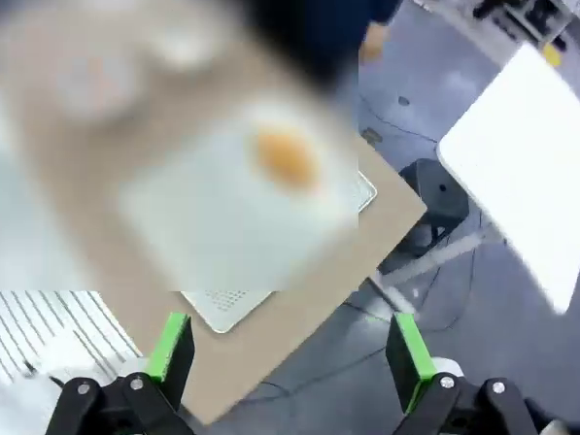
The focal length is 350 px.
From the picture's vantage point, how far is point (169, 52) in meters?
0.71

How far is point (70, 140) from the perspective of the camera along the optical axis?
1.902ft

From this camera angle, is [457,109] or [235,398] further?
[457,109]

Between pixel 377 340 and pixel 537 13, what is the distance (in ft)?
13.41

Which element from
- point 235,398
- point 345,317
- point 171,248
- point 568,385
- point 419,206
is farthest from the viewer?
point 568,385

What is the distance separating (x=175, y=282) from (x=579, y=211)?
122.6cm

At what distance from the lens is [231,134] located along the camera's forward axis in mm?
664

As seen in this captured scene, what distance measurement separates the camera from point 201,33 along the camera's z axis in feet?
2.47

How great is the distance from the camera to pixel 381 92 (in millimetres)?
2100

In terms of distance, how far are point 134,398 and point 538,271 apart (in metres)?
0.97

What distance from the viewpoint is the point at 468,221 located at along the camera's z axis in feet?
6.01

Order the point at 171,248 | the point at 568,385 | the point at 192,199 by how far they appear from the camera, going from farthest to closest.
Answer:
the point at 568,385
the point at 192,199
the point at 171,248

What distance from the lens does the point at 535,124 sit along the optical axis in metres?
0.99

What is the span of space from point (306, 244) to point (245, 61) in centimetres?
44.6

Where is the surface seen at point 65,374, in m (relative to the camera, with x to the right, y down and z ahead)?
(-0.403, 0.281, 0.497)

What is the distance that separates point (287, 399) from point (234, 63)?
1.23 m

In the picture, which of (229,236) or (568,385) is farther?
(568,385)

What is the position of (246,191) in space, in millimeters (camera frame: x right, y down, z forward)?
(-78, -46, 626)

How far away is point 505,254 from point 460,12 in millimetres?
2737

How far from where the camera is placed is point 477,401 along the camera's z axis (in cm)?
8.2

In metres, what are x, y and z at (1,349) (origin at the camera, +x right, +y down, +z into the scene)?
(-0.594, 0.270, 0.510)

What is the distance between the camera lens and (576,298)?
6.271 feet

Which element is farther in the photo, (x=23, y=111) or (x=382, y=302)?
(x=382, y=302)
